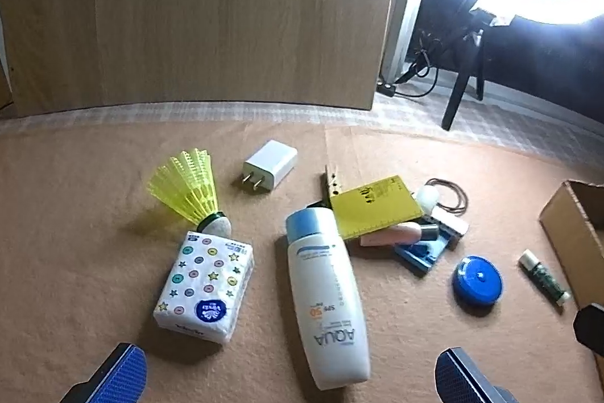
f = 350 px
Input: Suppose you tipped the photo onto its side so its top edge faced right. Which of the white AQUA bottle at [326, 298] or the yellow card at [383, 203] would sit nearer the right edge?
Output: The yellow card.
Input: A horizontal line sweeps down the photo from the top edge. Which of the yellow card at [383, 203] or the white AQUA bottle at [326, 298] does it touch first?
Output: The yellow card.
